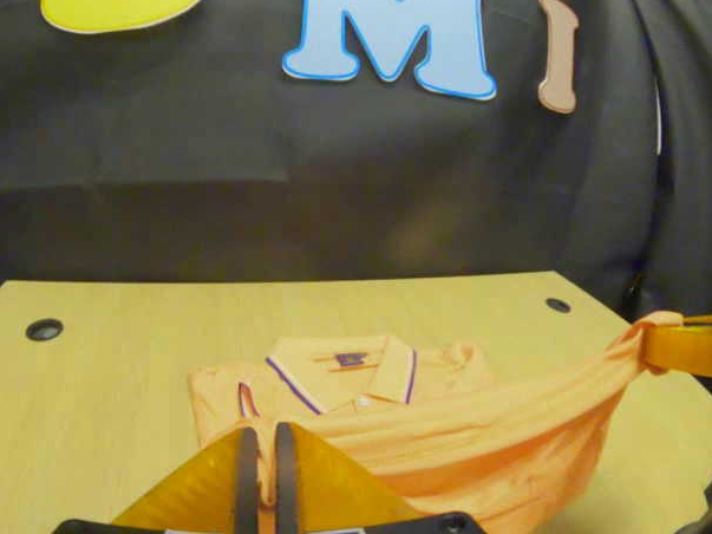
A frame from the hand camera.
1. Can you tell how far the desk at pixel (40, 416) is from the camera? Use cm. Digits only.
25.3
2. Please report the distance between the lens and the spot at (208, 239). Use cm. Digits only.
55.6
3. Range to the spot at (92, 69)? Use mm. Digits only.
383
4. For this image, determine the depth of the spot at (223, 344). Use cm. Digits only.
44.4
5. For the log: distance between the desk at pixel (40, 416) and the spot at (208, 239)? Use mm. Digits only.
388
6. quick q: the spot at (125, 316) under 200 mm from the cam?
No.
